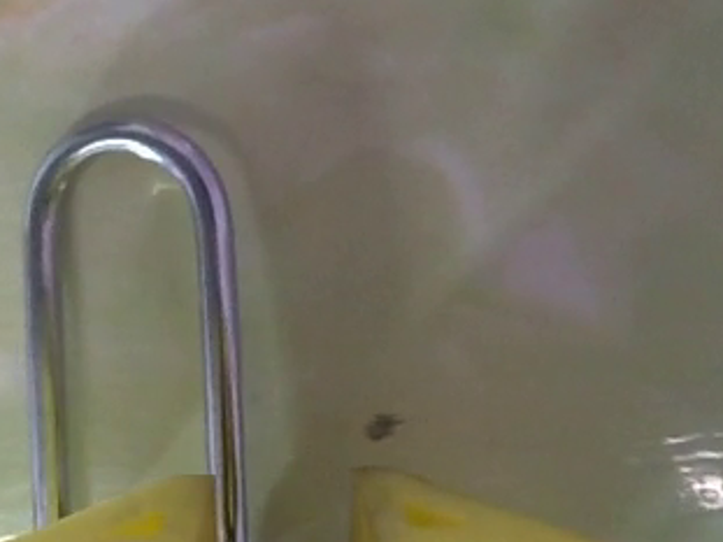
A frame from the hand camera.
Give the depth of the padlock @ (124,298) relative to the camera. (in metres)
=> Approximately 0.104 m
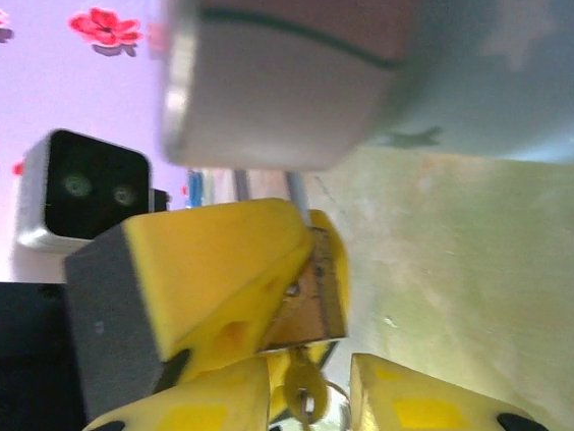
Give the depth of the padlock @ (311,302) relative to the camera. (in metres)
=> Approximately 0.089 m
